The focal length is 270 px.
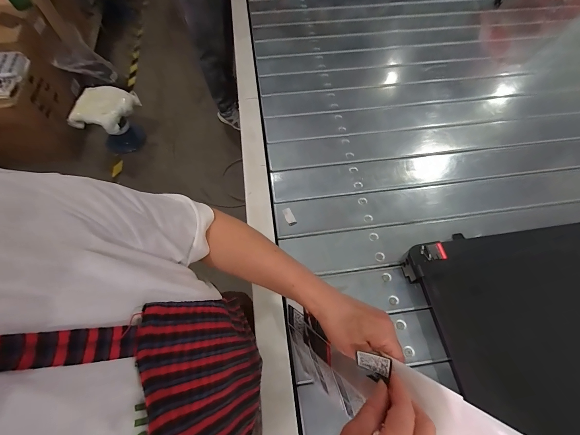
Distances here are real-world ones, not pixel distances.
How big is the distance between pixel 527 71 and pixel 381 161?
32.93 inches

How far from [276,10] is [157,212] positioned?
1239 millimetres

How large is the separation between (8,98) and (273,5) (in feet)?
4.331

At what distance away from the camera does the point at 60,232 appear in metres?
0.179

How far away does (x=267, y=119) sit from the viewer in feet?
2.724

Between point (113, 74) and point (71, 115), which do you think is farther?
point (113, 74)

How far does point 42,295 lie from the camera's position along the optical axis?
15.7cm

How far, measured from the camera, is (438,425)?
23.9 centimetres

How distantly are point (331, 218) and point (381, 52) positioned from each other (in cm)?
82.4

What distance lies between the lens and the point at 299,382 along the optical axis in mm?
510

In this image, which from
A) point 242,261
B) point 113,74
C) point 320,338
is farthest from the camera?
point 113,74

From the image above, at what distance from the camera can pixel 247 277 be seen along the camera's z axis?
0.343 metres

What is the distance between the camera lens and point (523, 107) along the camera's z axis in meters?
0.928

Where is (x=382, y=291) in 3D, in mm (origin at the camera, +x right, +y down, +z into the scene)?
(202, 162, 591)

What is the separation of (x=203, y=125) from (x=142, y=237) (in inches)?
59.47

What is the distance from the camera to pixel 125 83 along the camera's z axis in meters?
2.030

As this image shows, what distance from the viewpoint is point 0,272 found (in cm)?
14.8

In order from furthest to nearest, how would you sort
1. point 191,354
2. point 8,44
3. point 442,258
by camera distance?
point 8,44
point 442,258
point 191,354

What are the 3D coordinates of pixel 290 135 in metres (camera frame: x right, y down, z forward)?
(0.002, -0.242, 0.799)

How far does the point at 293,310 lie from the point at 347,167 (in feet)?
1.503

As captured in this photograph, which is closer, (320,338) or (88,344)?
(88,344)

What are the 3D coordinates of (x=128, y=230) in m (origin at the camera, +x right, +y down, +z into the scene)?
(-0.137, 0.011, 0.228)

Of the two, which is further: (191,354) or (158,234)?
(158,234)
